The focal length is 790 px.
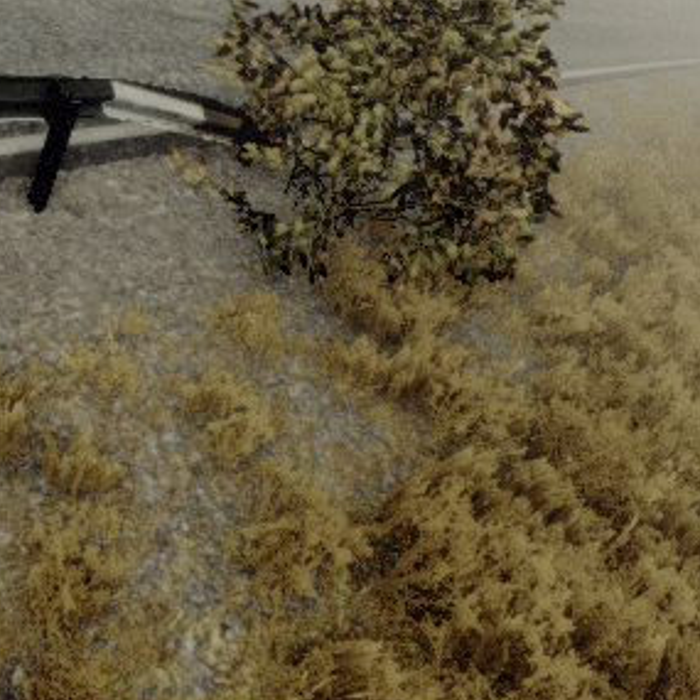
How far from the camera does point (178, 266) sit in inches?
213

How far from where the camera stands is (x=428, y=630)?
3953mm

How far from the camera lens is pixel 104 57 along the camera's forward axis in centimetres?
694

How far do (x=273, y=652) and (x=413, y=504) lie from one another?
3.00ft

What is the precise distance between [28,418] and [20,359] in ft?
1.33

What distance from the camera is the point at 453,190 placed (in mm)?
4557

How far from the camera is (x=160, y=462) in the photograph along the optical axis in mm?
4173

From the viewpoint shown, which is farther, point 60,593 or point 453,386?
point 453,386

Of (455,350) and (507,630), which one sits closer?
(507,630)

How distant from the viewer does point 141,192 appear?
19.3 feet

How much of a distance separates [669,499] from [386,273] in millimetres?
2476

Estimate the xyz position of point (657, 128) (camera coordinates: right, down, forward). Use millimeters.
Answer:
(5307, -3838, 13023)

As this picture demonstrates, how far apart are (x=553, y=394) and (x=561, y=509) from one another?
3.41ft

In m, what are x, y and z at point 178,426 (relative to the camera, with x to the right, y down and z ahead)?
(-0.91, 0.36, 4.39)

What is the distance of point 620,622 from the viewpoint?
444cm

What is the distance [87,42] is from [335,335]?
3.95 metres

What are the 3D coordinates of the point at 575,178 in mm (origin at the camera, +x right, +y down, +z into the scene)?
(2662, -2052, 9006)

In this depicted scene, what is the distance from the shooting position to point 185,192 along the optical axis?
6.14 m

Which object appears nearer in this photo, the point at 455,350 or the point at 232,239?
the point at 455,350

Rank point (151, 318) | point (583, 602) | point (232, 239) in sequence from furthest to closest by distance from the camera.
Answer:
point (232, 239), point (151, 318), point (583, 602)

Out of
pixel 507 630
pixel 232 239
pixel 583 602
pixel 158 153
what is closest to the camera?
pixel 507 630

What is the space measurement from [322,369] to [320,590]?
4.89 ft

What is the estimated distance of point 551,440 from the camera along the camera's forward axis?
5.60 meters
